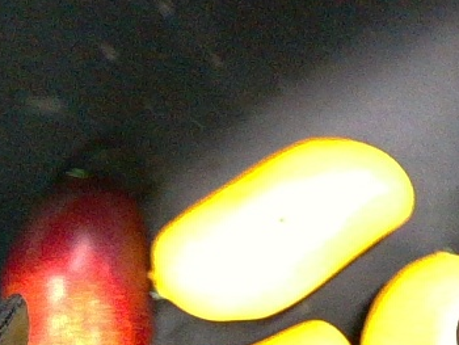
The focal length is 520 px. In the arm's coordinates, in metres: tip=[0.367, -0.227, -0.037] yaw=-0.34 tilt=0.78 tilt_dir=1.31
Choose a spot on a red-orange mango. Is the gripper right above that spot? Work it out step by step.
Red-orange mango: pixel (81, 325)
Spot straight below the gripper: (238, 328)
Error right in the picture ~ -0.063 m
Error up in the picture ~ -0.001 m
Picture right, in the arm's axes = (cos(yaw), sin(yaw)) = (cos(-0.34), sin(-0.34)) = (0.943, -0.333)
Picture up, in the arm's axes = (-sin(yaw), cos(yaw)) = (0.333, 0.943)
Move = error right * picture right + error up * picture up = -0.063 * (0.943, -0.333) + (-0.001) * (0.333, 0.943) = (-0.060, 0.020) m
New position = tip + move = (0.367, -0.227) + (-0.060, 0.020) = (0.307, -0.207) m
Distance to move = sqrt((-0.060)**2 + 0.020**2) = 0.063 m
Lined up (within 0.02 m)? 0.063 >= 0.02, so no
